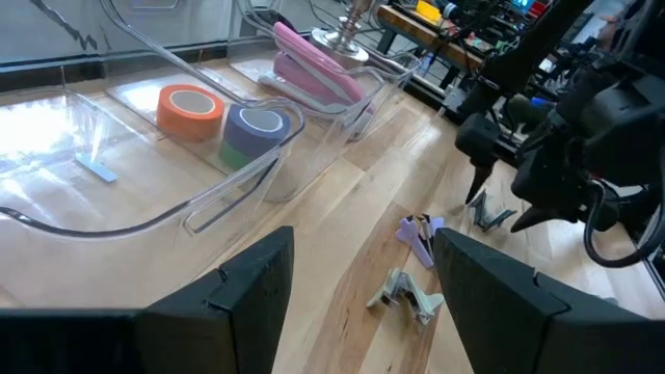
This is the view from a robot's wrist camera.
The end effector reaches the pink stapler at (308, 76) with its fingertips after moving 48mm left, 45mm up and 382mm forward.
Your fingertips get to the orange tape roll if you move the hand 151mm left, 19mm up and 234mm forward.
